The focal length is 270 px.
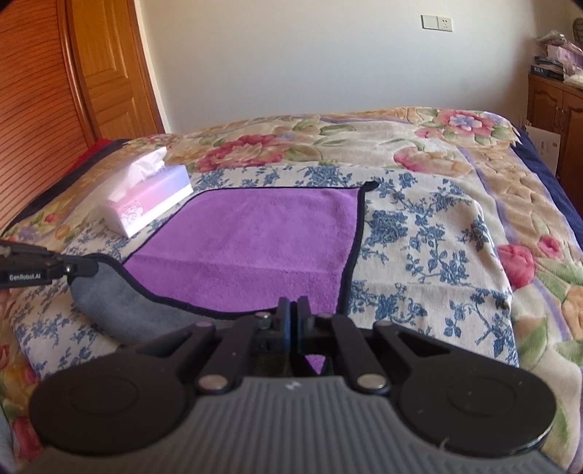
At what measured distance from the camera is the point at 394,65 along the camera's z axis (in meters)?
1.171

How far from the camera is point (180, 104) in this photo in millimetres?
1680

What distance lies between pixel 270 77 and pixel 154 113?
0.930m

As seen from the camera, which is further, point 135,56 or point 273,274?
point 135,56

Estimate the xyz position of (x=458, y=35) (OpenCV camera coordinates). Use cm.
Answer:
(87.6, -108.4, 91.7)

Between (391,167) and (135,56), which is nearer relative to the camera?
(391,167)

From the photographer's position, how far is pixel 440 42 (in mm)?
986

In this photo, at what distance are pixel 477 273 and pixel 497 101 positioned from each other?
1.520 m

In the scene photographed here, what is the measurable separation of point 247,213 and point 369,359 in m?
0.314

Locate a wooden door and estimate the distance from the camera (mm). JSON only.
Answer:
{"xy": [91, 73], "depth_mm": 1062}

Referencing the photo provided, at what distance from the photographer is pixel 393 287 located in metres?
0.214

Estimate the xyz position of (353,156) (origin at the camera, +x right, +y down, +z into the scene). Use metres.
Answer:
(0.122, -0.169, 0.527)

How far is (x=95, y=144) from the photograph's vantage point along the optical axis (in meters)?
0.820

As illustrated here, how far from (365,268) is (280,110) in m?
1.542

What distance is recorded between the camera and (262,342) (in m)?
0.089

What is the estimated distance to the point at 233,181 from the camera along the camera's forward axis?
473mm

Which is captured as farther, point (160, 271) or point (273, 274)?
point (160, 271)

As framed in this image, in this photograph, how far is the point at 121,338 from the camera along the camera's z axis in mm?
191
